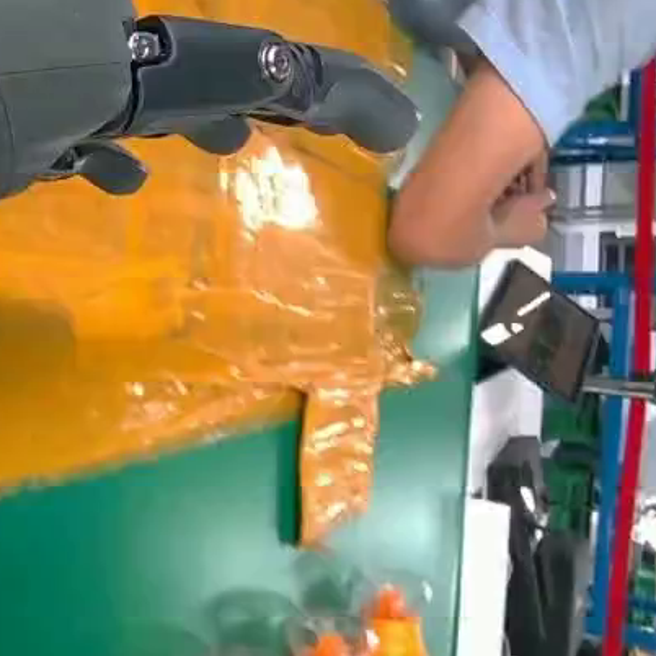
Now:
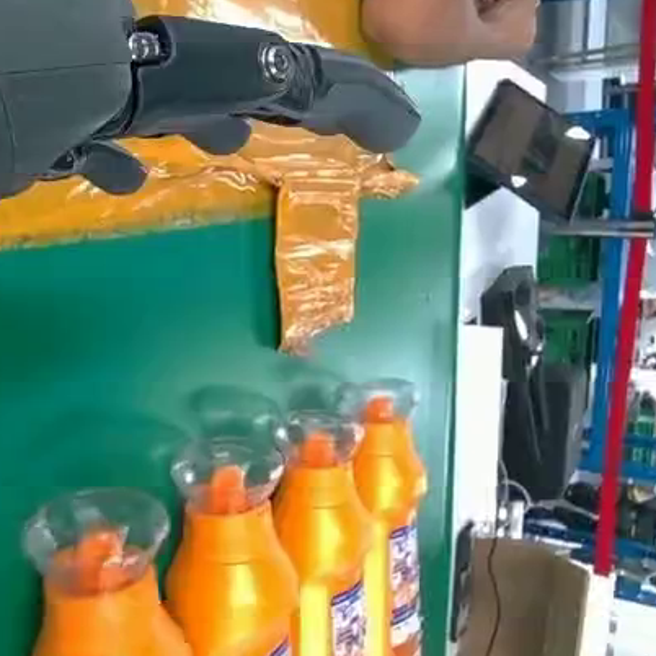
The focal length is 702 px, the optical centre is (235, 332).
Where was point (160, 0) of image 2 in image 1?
[215, 237]
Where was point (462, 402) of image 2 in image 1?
[467, 579]
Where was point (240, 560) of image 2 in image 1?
out of view
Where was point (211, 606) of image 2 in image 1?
out of view
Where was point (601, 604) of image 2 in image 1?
out of view
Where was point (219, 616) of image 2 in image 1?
out of view
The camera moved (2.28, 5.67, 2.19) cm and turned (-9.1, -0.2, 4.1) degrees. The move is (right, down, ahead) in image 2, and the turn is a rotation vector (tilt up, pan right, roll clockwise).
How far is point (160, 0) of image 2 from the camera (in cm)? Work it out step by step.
Same point in image 1: (215, 237)
Lens distortion: small
Without the rotation = (215, 237) rotated by (9.1, 0.2, -4.1) degrees = (206, 122)
Disparity in y = 122 - 0 = 122 px
Pixels from centre = 122 - 332 = -210 px
Depth = (focal length * move down - pixels from centre * move ahead) / disparity = (702 * 5.67 - (-210) * 2.19) / 122 = (3980.34 - (-459.9)) / 122 = 4440.24 / 122 = 36.4 cm
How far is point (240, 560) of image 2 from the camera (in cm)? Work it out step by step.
Same point in image 1: out of view, so can't triangulate
Depth: about 38.4 cm
